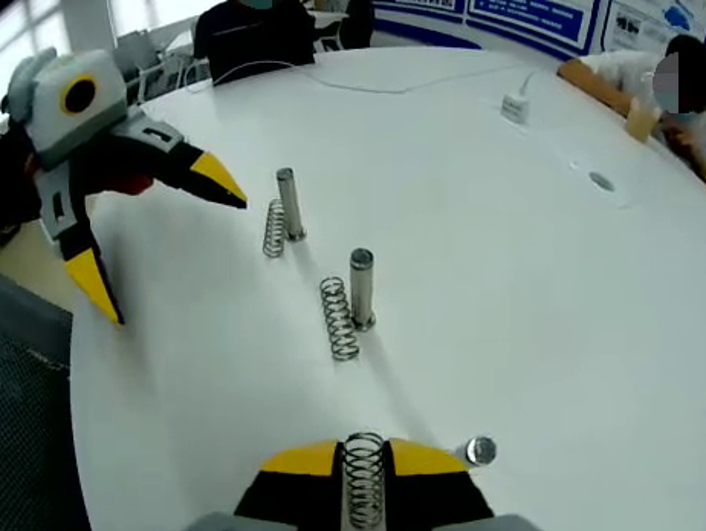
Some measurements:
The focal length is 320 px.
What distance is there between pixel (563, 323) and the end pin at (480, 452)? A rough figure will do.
Roughly 6 inches.
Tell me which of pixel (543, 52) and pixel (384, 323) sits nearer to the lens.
Pixel (384, 323).
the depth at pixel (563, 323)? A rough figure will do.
Roughly 7 inches.
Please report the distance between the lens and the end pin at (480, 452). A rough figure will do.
Roughly 4 inches.
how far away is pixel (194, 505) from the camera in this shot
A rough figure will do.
Roughly 5 inches.
